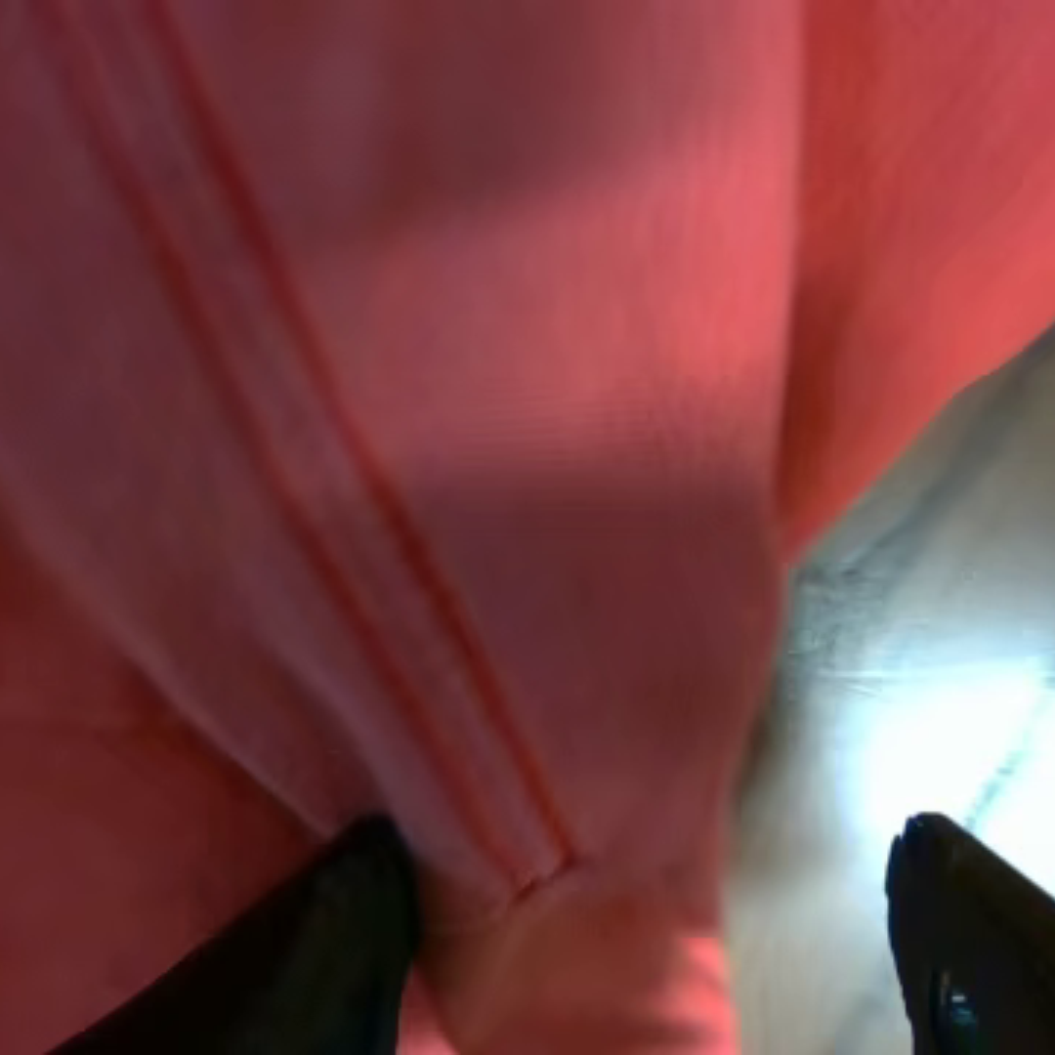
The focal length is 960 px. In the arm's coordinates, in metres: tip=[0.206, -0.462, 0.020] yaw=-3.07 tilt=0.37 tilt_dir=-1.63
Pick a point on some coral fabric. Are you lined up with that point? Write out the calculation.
Coral fabric: pixel (332, 350)
Going straight down, the gripper lands at: (642, 830)
Offset right in the image ≈ -0.030 m
Offset up in the image ≈ 0.051 m
Image right, in the arm's axes = (cos(yaw), sin(yaw)) = (cos(-3.07), sin(-3.07)) = (-0.997, -0.072)
Image up, in the arm's axes = (-sin(yaw), cos(yaw)) = (0.072, -0.997)
Move = offset right × image right + offset up × image up = -0.030 × (-0.997, -0.072) + 0.051 × (0.072, -0.997) = (0.034, -0.049) m
Goal = tip + move = (0.206, -0.462) + (0.034, -0.049) = (0.240, -0.511) m
Distance to move = √(0.034² + (-0.049)²) = 0.060 m
Lined up (within 0.02 m)? 0.060 ≥ 0.02, so no
